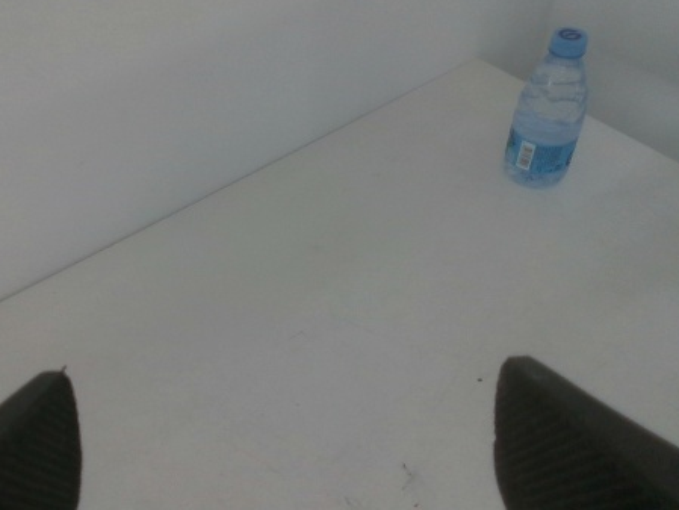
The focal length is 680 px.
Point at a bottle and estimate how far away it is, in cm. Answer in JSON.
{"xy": [546, 109], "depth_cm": 64.0}
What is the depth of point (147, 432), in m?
0.56
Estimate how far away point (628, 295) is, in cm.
60.9
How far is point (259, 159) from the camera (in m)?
0.78
